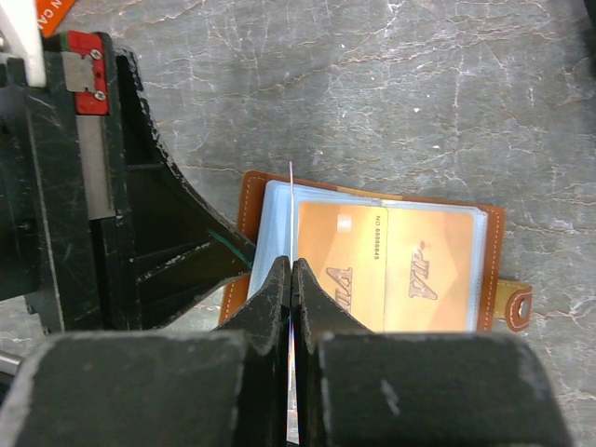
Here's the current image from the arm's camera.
[request] Is the gold credit card located at column 429, row 242 to the gripper's left or to its right?
[reply] Right.
[request] How far must I push the gripper forward so the fingertips line up with the gold credit card located at column 429, row 242?
[reply] 4.2 centimeters.
